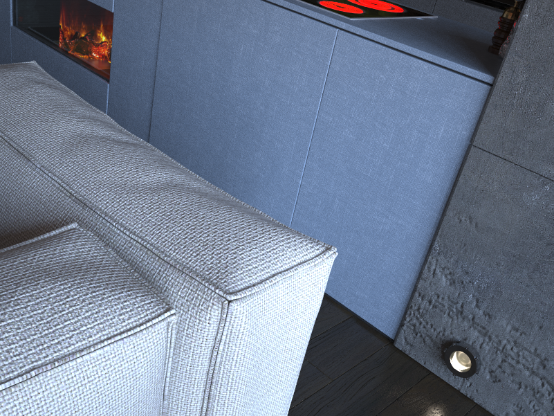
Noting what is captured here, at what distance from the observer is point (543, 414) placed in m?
1.59

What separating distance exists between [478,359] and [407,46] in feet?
2.80

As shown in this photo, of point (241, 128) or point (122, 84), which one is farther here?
point (122, 84)

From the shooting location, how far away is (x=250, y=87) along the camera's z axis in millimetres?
2054

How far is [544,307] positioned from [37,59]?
254 centimetres

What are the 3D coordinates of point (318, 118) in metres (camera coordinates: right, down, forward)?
(0.13, -0.27, 1.89)

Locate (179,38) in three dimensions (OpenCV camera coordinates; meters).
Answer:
(-0.35, -0.61, 2.24)

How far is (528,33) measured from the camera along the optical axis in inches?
55.8

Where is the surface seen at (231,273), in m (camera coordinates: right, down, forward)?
(-0.07, 0.10, 0.89)

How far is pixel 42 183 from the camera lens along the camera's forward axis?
3.60ft

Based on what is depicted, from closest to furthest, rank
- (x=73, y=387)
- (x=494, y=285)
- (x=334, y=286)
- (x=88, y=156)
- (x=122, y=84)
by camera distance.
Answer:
(x=73, y=387)
(x=88, y=156)
(x=494, y=285)
(x=334, y=286)
(x=122, y=84)

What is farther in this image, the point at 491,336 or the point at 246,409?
the point at 491,336

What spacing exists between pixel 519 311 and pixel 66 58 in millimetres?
2220

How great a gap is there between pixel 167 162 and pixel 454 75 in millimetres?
792

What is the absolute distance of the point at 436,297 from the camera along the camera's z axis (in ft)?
5.67

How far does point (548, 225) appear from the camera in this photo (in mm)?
1477

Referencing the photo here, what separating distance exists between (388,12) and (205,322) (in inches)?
58.6

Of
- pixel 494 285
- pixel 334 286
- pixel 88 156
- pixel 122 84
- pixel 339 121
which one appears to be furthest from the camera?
pixel 122 84

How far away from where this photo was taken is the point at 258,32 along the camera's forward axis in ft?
6.48

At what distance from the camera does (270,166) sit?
81.5 inches

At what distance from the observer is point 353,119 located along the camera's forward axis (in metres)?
1.80

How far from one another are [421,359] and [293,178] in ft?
2.26

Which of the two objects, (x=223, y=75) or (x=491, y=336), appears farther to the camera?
(x=223, y=75)
